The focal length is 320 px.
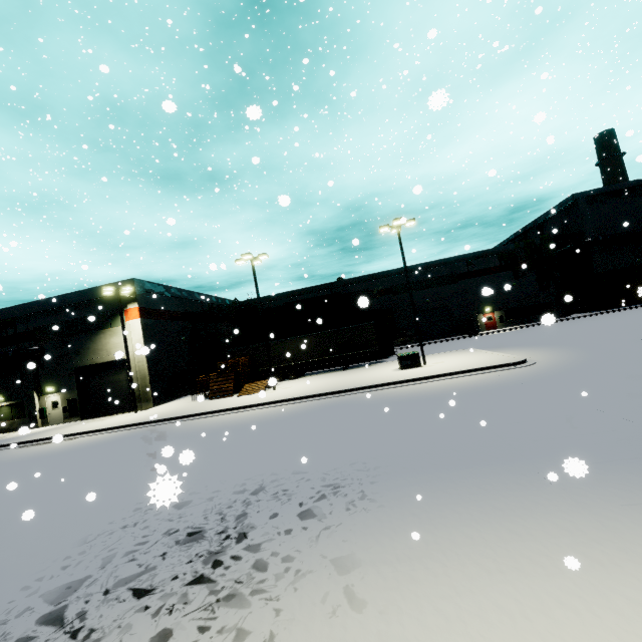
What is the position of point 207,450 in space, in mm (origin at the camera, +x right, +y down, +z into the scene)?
(-4154, 4739, 11711)

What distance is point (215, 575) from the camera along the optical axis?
4.88 metres

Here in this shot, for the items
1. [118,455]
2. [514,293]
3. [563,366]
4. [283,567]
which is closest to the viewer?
[283,567]

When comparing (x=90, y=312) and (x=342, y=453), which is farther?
(x=90, y=312)

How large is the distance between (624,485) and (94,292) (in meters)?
33.2

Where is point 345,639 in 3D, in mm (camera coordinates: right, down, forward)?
(264, 3424, 3451)

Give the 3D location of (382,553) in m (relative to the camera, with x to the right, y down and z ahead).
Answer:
(0.90, 3.38, 4.67)

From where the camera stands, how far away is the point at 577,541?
4223 mm

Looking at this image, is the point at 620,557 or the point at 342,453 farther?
the point at 342,453

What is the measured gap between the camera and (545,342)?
23781 mm

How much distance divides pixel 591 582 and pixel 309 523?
3.99 m

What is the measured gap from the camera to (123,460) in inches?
491

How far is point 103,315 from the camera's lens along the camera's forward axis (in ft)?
90.6

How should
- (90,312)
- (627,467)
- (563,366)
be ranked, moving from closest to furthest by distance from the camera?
1. (627,467)
2. (563,366)
3. (90,312)

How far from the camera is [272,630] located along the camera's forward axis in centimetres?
373

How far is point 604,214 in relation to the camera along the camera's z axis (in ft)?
138

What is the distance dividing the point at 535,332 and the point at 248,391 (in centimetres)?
2870

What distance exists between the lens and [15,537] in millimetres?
7496

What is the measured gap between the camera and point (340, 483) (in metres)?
7.17

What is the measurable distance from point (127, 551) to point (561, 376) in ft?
49.7

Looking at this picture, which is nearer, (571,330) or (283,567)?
(283,567)

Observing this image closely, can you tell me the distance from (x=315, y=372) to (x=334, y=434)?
2250cm

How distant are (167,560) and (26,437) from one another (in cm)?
2476
